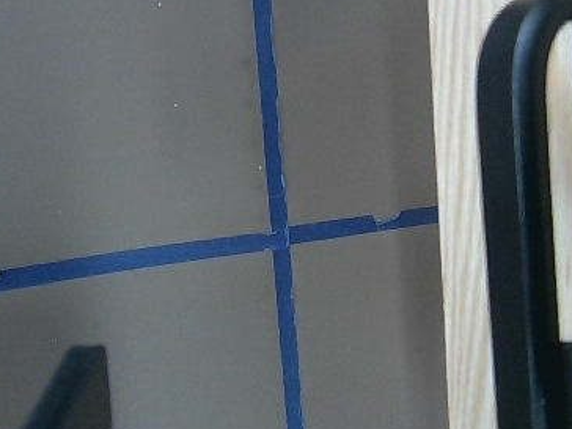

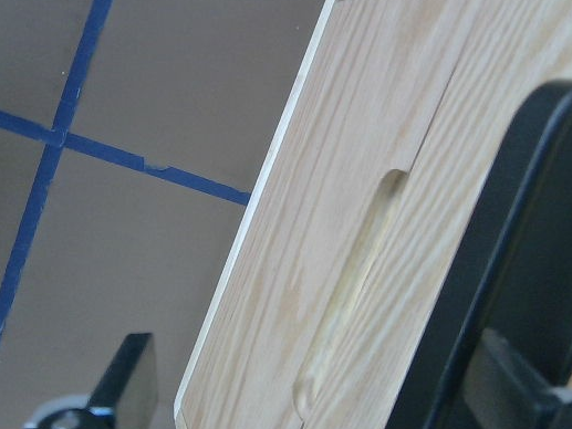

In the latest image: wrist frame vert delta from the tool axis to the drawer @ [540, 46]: up: 93 mm
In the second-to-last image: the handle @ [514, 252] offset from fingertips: right: 34 mm, up: 29 mm, back: 14 mm
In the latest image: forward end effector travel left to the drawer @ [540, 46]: 39 mm
